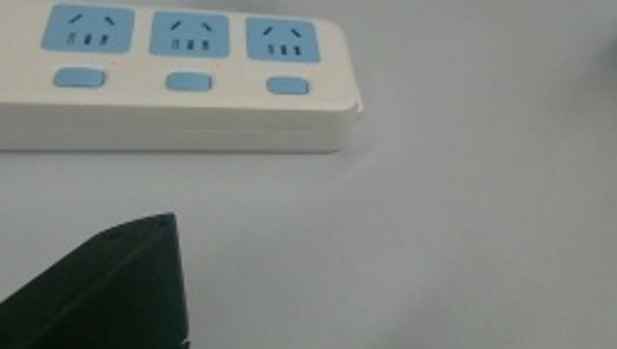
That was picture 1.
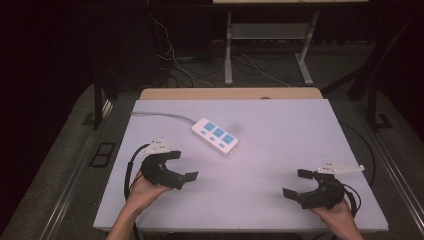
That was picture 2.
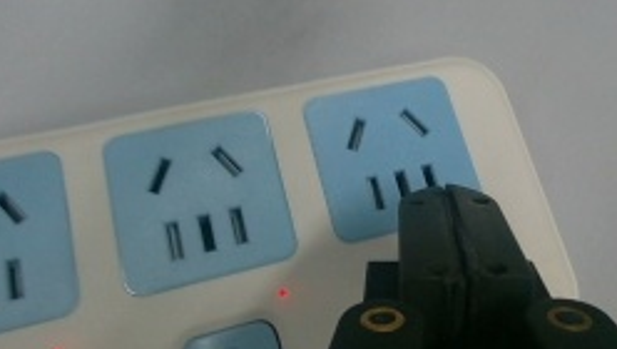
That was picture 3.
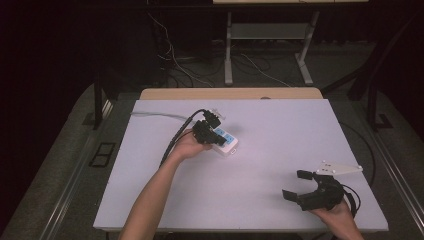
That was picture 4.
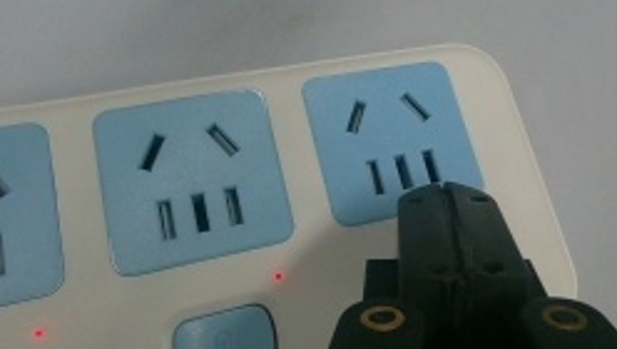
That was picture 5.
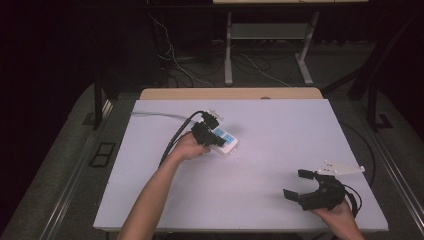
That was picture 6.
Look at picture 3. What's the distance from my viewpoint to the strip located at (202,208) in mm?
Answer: 115 millimetres
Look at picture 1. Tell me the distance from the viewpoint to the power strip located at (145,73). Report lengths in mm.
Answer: 244 millimetres
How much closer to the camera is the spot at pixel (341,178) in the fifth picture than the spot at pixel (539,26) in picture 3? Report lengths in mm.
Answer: 54 millimetres
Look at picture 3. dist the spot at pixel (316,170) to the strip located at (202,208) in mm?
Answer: 25 millimetres
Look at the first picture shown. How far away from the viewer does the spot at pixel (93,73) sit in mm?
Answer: 240 millimetres
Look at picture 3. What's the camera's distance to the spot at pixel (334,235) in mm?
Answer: 114 millimetres
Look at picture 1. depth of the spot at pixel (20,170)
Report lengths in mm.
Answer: 242 millimetres
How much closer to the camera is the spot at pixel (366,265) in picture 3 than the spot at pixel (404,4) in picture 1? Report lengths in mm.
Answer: 258 millimetres
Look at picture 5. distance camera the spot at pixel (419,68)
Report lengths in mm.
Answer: 124 millimetres
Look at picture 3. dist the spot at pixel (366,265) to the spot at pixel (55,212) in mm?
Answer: 62 millimetres
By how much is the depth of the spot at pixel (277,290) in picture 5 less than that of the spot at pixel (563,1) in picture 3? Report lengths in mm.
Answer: 66 millimetres
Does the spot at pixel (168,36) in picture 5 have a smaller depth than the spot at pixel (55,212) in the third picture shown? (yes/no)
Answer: No
